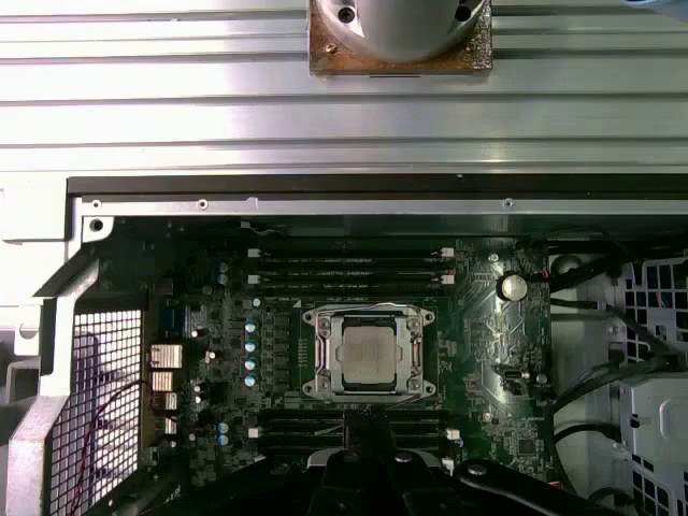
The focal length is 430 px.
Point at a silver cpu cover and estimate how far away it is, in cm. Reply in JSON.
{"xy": [369, 344], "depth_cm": 32.6}
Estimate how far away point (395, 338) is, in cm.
32.6
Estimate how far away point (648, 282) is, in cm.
31.0
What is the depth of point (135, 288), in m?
0.281
